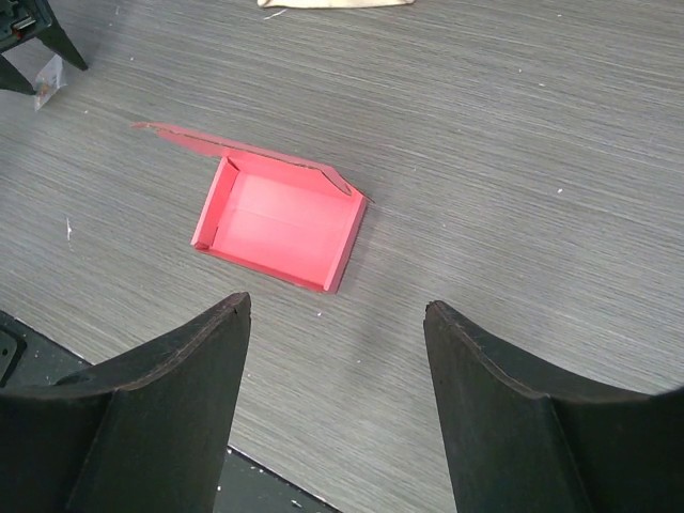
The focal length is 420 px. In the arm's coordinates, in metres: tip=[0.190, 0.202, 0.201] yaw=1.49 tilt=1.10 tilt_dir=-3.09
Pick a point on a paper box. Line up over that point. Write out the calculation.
Paper box: at (279, 219)
Spot straight below the gripper: (396, 328)
Gap right in the image ≈ -0.099 m
Gap up in the image ≈ 0.092 m
Image right, in the arm's axes = (cos(yaw), sin(yaw)) = (cos(1.49), sin(1.49)) = (0.081, 0.997)
Image up, in the arm's axes = (-sin(yaw), cos(yaw)) = (-0.997, 0.081)
Move = gap right × image right + gap up × image up = -0.099 × (0.081, 0.997) + 0.092 × (-0.997, 0.081) = (-0.100, -0.091) m
Goal = tip + move = (0.190, 0.202) + (-0.100, -0.091) = (0.090, 0.111) m
Distance to move = √((-0.100)² + (-0.091)²) = 0.135 m
Lined up before moving (within 0.02 m)? 0.135 ≥ 0.02, so no
